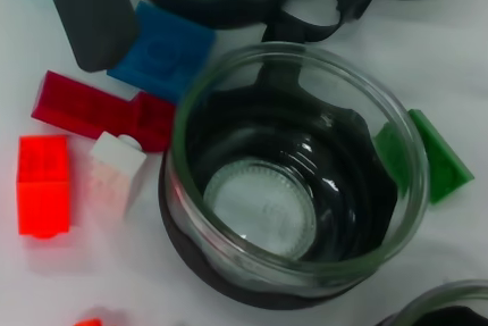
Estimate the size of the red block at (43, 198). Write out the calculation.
True span ≈ 3.4 cm
Opposite edges: (43, 136), (43, 237)
Apparent span = 237 - 136 = 101 px
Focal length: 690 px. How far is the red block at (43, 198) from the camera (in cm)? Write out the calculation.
Distance from the camera = focal length × true span / apparent span = 690 × 3.4 / 101 = 23.2 cm
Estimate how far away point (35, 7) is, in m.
0.274
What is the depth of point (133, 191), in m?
0.228
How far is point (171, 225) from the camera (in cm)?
21.2
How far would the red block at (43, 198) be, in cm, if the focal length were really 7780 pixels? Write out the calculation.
Distance from the camera = focal length × true span / apparent span = 7780 × 3.4 / 101 = 261.9 cm
